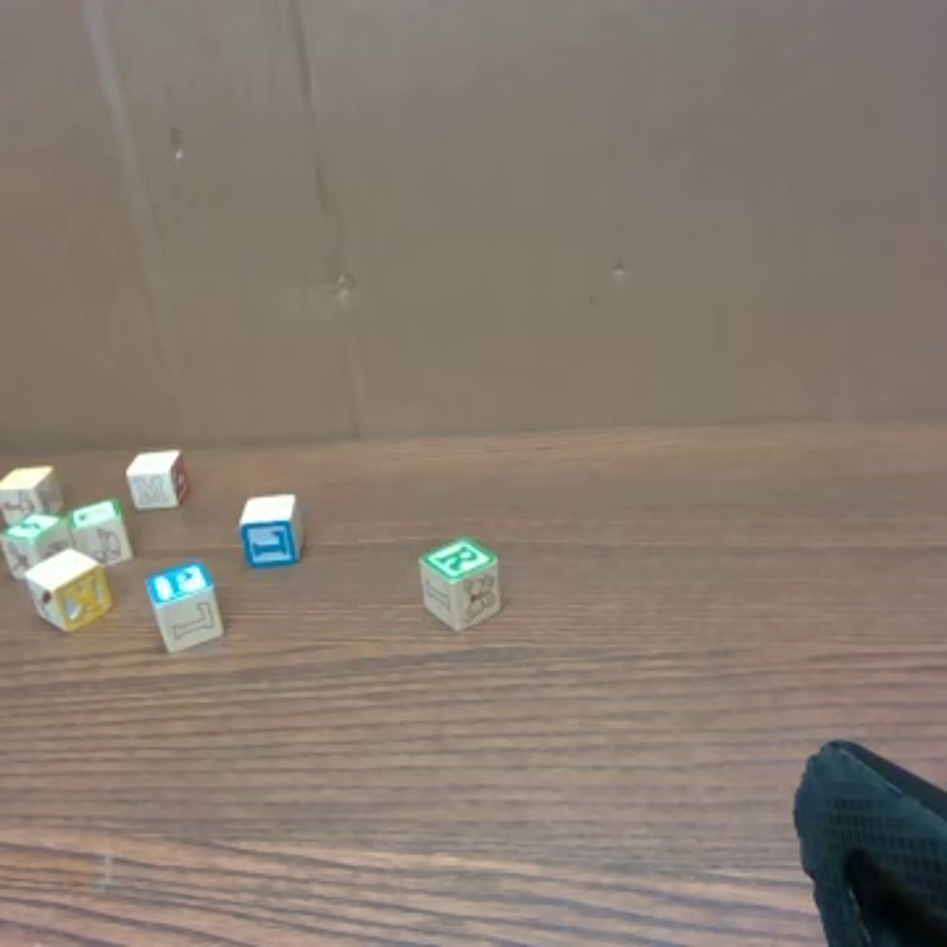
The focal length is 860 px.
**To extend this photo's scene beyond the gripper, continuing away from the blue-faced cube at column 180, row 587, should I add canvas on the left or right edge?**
right

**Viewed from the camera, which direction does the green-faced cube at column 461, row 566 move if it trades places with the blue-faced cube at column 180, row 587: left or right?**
left

